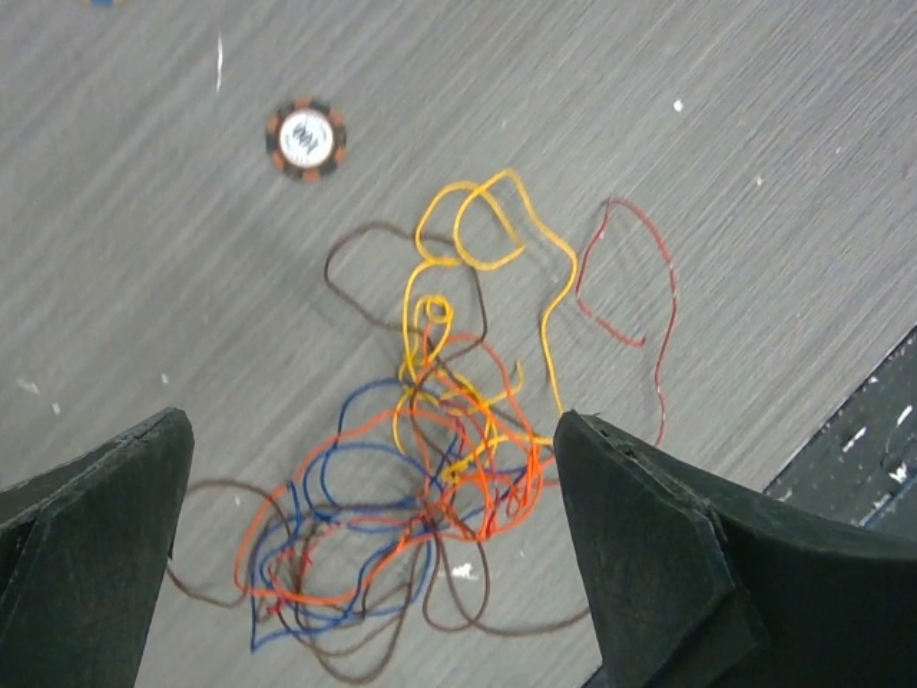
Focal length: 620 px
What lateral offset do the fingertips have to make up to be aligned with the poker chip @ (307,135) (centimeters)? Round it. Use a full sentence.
The sideways correction needed to align the end effector with the poker chip @ (307,135) is 4 centimeters to the left.
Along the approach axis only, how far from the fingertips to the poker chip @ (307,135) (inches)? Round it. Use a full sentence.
For the fingertips to be even with the poker chip @ (307,135), the arm must advance 8 inches.
